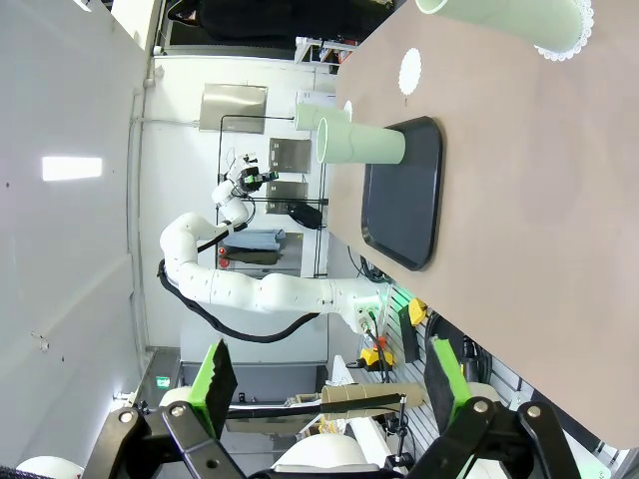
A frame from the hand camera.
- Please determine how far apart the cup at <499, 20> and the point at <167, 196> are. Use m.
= 4.45
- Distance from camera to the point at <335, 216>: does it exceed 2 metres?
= No
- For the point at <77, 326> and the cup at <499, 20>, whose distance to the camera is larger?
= point at <77, 326>
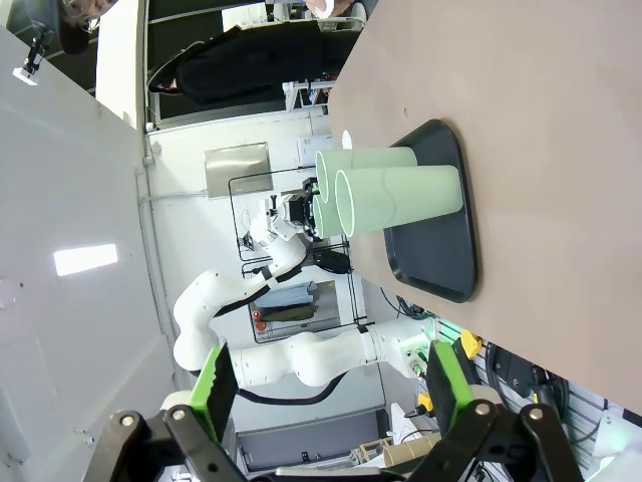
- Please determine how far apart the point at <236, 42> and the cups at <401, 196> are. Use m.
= 2.19
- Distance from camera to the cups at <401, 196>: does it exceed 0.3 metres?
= Yes
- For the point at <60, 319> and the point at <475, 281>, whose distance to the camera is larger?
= point at <60, 319>
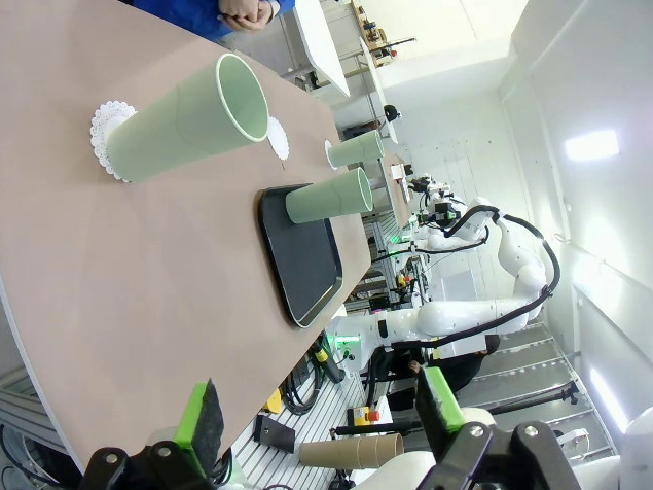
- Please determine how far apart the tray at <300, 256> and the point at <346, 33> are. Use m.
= 4.24
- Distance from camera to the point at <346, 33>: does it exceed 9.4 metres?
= No
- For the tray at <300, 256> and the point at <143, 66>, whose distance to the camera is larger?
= tray at <300, 256>
